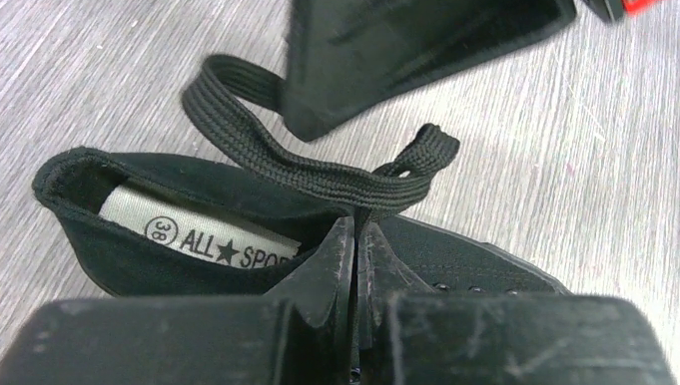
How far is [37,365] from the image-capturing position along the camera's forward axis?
0.108 ft

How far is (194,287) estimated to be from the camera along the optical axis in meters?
0.167

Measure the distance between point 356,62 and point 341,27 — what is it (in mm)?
10

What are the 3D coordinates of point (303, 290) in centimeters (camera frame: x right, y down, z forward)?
(-0.7, 2.0, 8.7)

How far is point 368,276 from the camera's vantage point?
0.305ft

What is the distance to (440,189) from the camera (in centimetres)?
23.6

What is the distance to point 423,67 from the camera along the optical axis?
110 millimetres

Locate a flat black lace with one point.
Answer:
[318,172]

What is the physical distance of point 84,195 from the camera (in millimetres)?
152

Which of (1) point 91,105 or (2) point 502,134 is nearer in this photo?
(1) point 91,105

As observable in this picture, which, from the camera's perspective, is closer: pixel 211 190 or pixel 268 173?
pixel 268 173

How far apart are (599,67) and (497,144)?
10.7cm

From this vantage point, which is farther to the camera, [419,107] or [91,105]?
[419,107]

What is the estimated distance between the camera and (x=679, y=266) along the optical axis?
0.250 meters

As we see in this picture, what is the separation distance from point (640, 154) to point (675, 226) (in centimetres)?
5.0

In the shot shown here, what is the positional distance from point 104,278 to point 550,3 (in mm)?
164

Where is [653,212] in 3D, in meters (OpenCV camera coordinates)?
(0.196, 0.013, 0.258)

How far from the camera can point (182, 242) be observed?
17.7cm
